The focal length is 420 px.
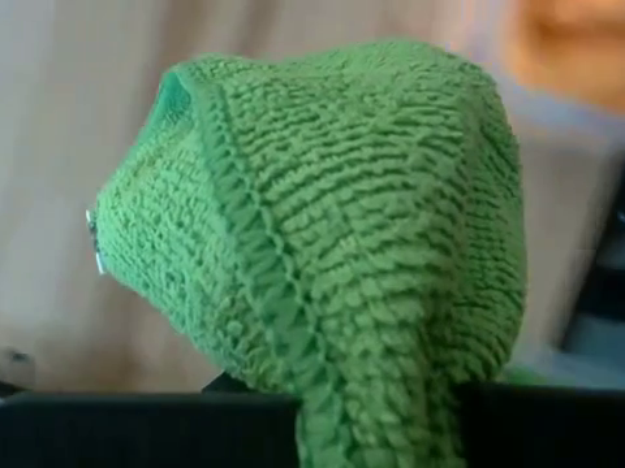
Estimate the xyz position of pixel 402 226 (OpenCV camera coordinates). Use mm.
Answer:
(14, -1, 68)

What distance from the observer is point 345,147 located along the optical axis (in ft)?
0.24

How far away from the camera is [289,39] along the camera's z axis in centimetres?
34.8

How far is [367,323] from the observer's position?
0.06 meters

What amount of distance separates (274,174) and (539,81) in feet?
0.77

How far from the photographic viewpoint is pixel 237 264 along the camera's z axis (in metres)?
0.07

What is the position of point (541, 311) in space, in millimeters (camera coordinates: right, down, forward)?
(197, 67, 375)

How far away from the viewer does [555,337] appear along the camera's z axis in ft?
1.23

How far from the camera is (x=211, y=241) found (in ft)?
0.25

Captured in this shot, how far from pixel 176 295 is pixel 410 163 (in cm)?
5.0

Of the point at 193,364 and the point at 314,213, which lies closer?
the point at 314,213

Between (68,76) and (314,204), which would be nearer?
(314,204)

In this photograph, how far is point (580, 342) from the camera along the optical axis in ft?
1.23

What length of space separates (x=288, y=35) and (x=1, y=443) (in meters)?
0.36

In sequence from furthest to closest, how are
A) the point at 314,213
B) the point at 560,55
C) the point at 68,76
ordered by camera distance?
the point at 68,76 > the point at 560,55 > the point at 314,213

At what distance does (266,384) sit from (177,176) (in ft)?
0.15

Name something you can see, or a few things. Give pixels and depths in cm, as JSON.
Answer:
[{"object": "green towel", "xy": [322, 247], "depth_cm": 6.7}]

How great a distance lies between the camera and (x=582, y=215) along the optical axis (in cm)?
37.2
